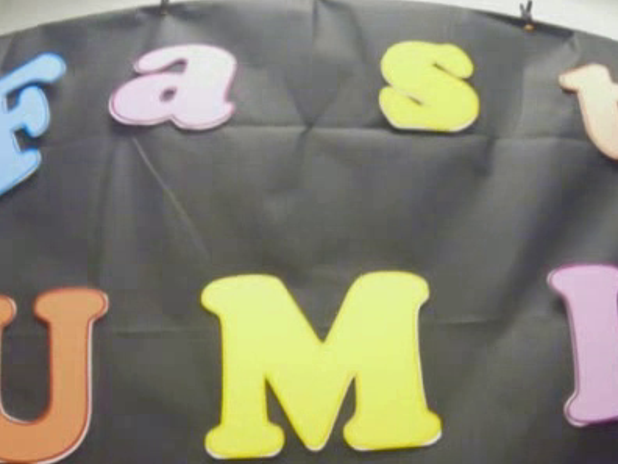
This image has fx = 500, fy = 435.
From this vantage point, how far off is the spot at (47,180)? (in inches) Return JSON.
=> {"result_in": 32}
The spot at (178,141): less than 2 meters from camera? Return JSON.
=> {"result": true}
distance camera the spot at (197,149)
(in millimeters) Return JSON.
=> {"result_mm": 854}
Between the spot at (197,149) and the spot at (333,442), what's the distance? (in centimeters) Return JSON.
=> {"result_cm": 59}
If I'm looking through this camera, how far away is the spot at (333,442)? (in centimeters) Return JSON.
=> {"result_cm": 65}
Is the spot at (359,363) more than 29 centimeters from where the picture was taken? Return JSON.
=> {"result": true}
